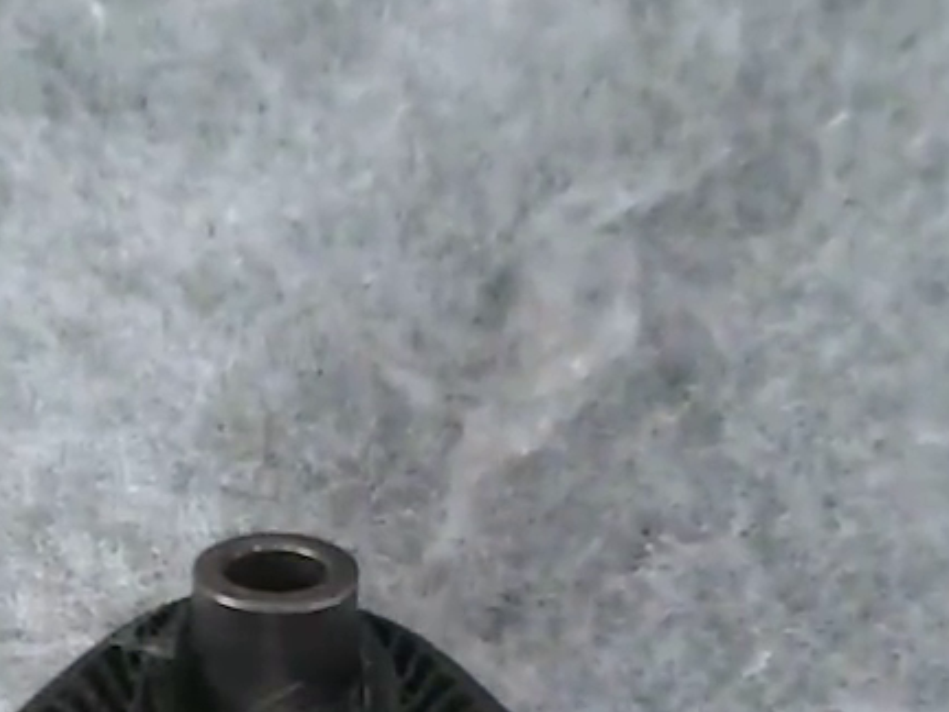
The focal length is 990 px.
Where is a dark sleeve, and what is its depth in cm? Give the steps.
Pixel: (273, 684)
Opposite edges: (176, 693), (360, 707)
Size in pixels = √((360 - 176)² + (707 - 693)²) = 185 px
True size ≈ 2.1 cm
Depth = focal length × true size / size in pixels = 990 × 2.1 / 185 = 11.2 cm
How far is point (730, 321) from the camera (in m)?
0.130
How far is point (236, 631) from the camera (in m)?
0.108
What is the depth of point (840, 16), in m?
0.124
